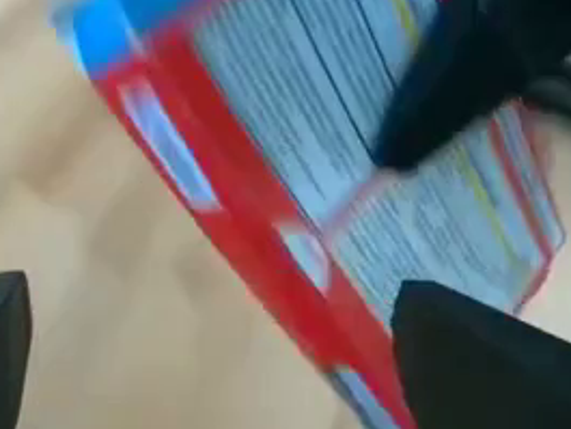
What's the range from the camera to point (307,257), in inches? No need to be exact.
6 in.
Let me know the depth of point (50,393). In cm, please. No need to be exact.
28 cm.
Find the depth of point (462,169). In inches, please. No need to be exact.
7 in.
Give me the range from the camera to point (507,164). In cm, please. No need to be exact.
20 cm.
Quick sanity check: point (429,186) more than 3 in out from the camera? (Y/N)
Y.
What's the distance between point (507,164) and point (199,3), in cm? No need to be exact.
10 cm.
